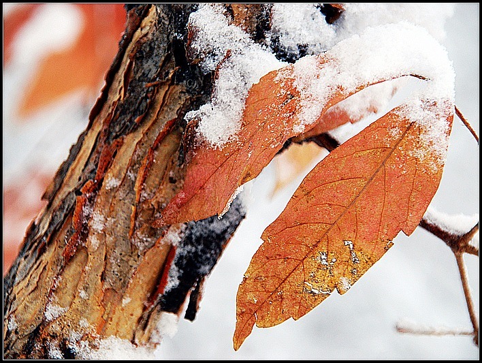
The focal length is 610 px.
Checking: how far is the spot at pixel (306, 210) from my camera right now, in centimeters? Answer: ~16 cm.
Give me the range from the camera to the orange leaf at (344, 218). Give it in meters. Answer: ~0.16 m.
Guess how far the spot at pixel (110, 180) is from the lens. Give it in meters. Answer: ~0.19 m.
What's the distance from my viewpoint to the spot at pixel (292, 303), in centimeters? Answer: ~16 cm.
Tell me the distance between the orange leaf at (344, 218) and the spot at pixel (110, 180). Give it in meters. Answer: ~0.08 m.
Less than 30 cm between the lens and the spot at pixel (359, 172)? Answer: Yes.
